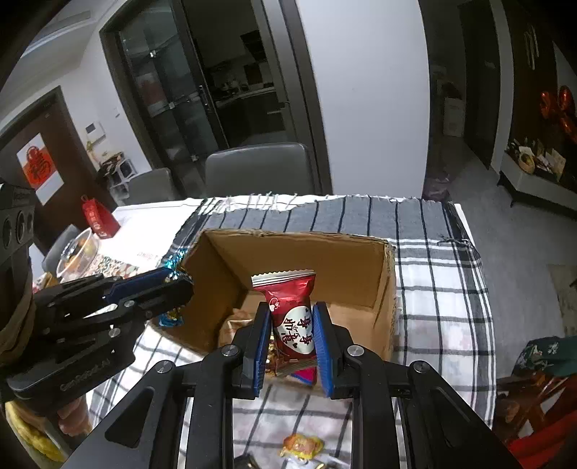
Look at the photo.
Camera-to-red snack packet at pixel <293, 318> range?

11.3cm.

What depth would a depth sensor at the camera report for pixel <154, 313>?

11.2cm.

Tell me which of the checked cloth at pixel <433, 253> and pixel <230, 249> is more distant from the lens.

The checked cloth at pixel <433, 253>.

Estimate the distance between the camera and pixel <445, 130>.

223.4cm.

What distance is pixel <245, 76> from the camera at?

278.9cm.

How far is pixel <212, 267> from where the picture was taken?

30.3cm.

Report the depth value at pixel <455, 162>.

180.2cm.

